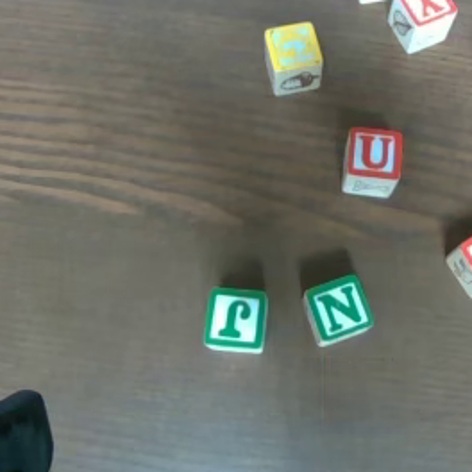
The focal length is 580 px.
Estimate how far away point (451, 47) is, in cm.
39.0
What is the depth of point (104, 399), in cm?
31.5
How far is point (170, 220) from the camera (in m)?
0.346
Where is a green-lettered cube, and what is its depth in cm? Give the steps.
Pixel: (236, 308)
Opposite edges: (233, 352), (238, 289)
Span in the image = √((238 - 233)² + (352 - 289)²) = 63 px
Real span ≈ 3.2 cm
Distance from the camera = focal length × real span / span in the image = 580 × 3.2 / 63 = 29.5 cm
